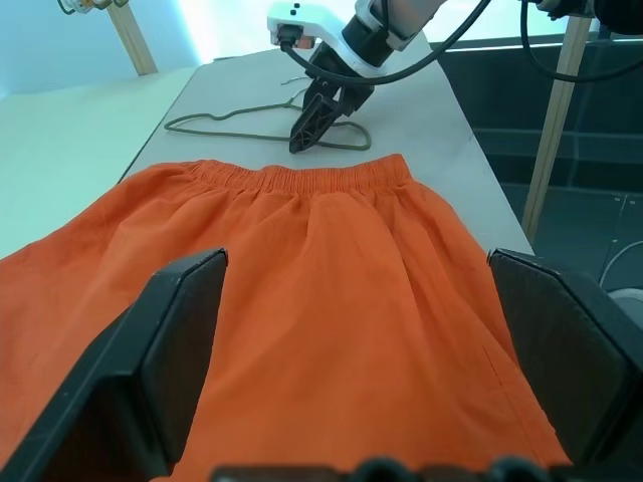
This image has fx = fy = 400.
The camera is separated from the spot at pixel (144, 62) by 748mm.
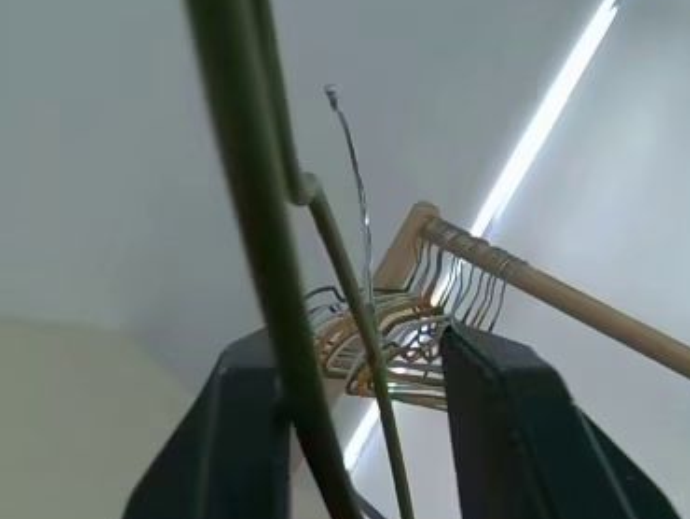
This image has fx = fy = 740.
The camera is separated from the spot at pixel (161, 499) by 64mm.
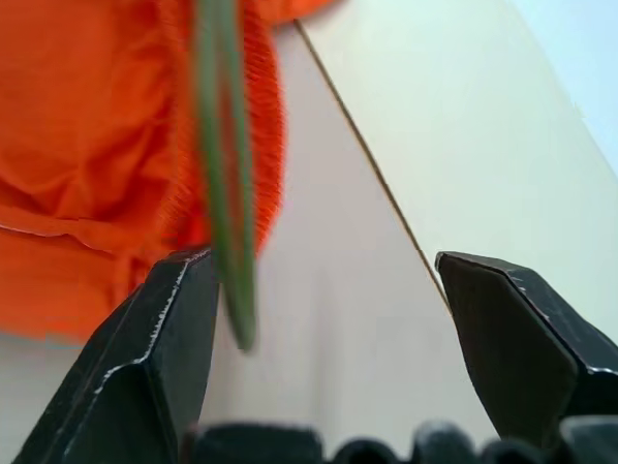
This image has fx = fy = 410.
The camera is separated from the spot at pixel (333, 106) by 271mm.
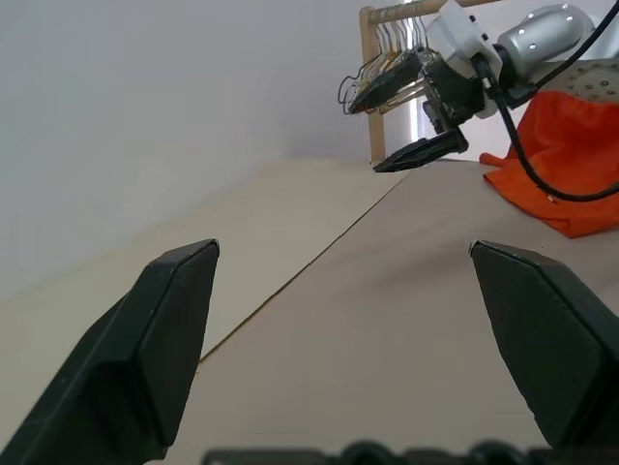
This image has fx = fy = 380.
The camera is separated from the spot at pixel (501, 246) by 93mm.
